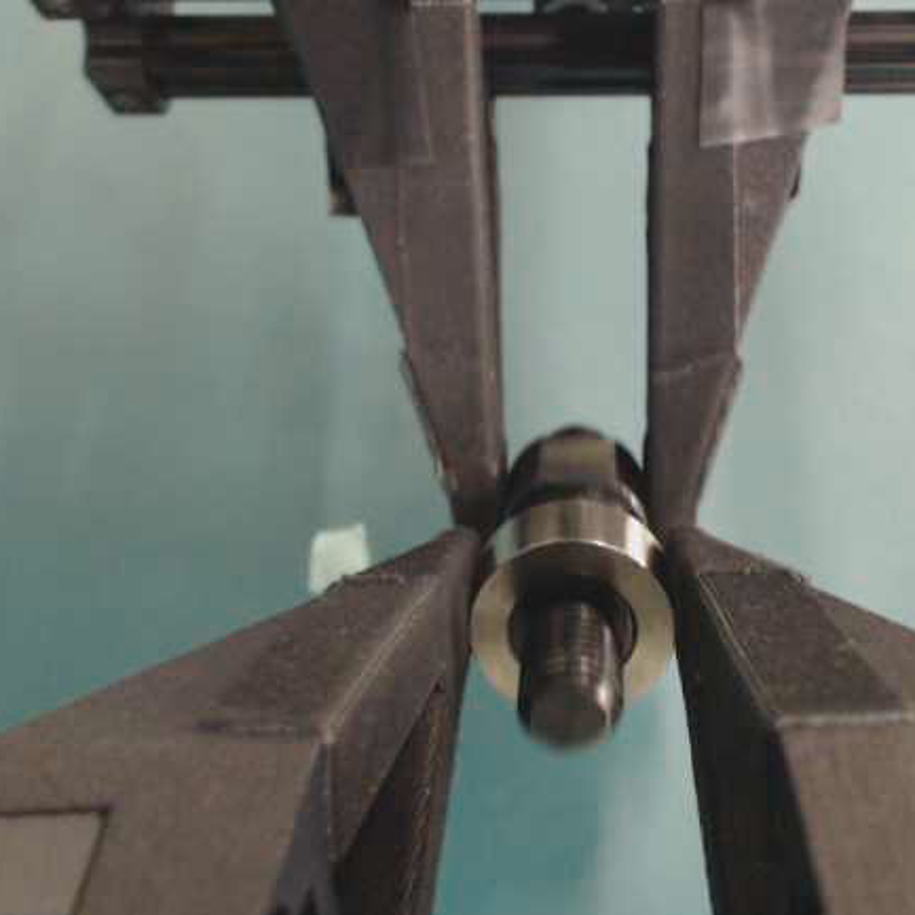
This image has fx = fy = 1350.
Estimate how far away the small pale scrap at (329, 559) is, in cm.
27.9
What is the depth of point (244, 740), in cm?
8.4
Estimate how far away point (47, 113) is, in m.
0.343
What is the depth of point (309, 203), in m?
0.337
